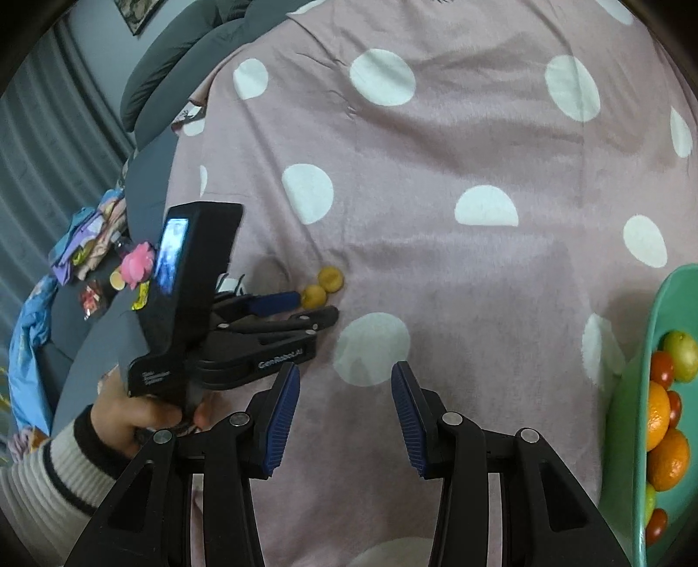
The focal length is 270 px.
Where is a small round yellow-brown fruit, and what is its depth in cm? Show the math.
Position in the image: (330, 278)
Edges: (321, 269), (340, 288)
Size in the image = √((340 - 321)² + (288 - 269)²) = 27 px
Real size ≈ 2.8 cm
Depth = focal length · real size / size in the image = 270 · 2.8 / 27 = 28.0 cm
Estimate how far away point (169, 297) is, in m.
0.113
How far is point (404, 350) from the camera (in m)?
0.208
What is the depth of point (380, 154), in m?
0.263
